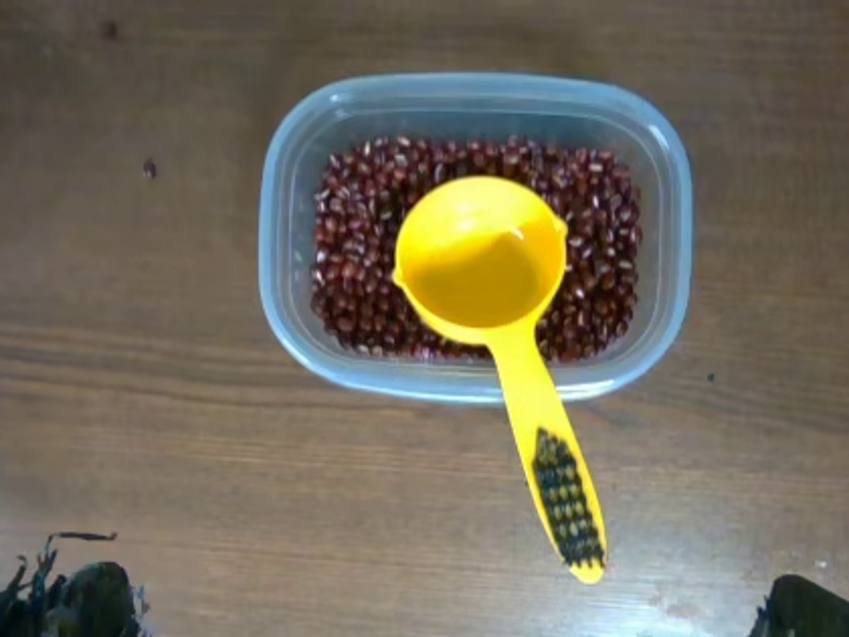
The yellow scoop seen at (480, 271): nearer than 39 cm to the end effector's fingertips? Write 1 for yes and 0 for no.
1
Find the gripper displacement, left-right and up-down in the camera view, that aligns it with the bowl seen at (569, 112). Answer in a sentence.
To face the bowl seen at (569, 112) head-on, the hand should translate 4.3 cm to the right and 5.5 cm up.
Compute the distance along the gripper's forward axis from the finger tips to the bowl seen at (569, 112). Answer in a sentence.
The forward offset of the bowl seen at (569, 112) from the gripper's fingertips along the tool axis is 19.4 cm.
